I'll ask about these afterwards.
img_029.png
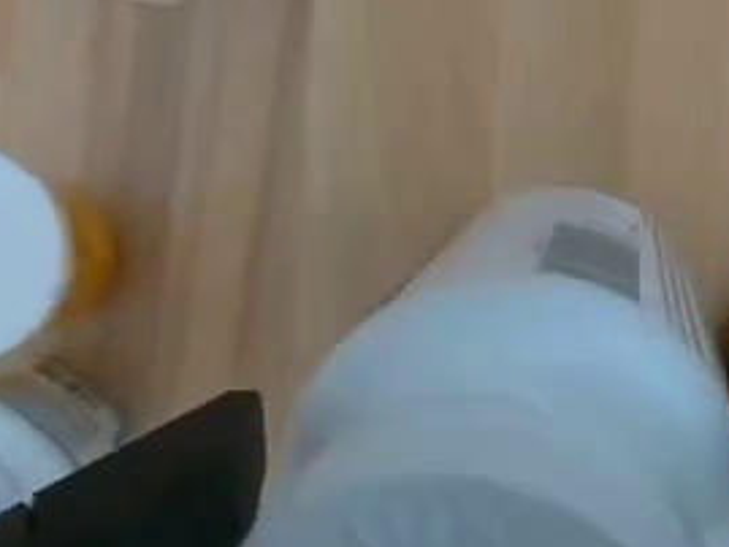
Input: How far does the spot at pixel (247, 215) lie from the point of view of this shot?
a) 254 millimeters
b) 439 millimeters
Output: a) 254 millimeters
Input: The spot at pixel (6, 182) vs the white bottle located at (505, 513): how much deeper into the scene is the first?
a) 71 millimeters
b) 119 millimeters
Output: b) 119 millimeters
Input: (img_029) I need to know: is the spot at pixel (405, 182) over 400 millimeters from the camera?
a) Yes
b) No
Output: b) No
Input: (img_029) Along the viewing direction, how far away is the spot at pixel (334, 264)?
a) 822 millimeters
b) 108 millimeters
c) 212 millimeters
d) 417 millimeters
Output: c) 212 millimeters
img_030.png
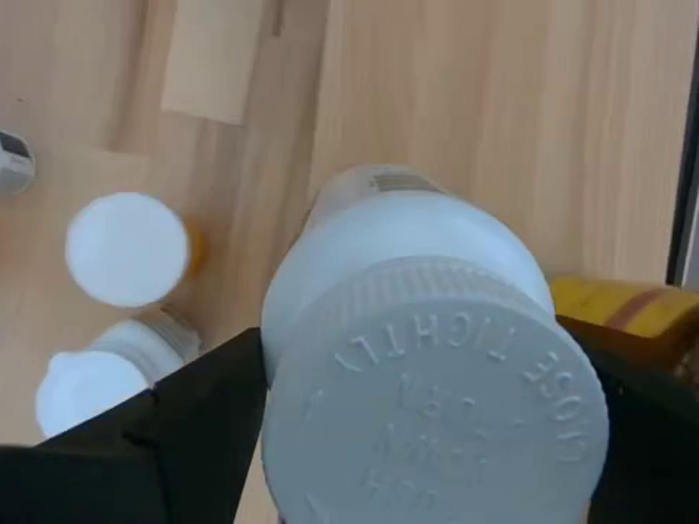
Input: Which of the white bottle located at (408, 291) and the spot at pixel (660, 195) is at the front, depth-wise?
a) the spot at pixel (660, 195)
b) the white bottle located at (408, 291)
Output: b) the white bottle located at (408, 291)
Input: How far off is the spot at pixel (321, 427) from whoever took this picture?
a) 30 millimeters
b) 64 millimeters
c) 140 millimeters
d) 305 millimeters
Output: b) 64 millimeters
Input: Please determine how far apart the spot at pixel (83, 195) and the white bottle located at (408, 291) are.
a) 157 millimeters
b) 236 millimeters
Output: b) 236 millimeters
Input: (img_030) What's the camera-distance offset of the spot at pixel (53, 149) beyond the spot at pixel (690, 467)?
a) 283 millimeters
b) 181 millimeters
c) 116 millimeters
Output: b) 181 millimeters
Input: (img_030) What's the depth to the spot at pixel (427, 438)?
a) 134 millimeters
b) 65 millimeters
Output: b) 65 millimeters
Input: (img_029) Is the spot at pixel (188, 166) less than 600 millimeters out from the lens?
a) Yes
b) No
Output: a) Yes
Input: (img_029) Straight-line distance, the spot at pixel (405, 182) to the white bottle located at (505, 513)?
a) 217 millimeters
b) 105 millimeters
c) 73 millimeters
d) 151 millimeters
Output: d) 151 millimeters
